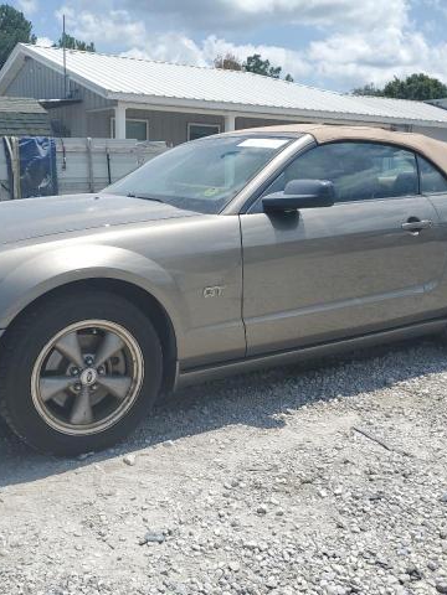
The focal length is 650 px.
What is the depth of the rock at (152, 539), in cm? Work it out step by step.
Edges: (140, 539), (165, 538)
Physical size ≈ 9.4 cm
Apparent size = sqrt((165 - 140)^2 + (539 - 538)^2) = 25 px
Distance = focal length * physical size / apparent size = 650 * 9.4 / 25 = 244.4 cm
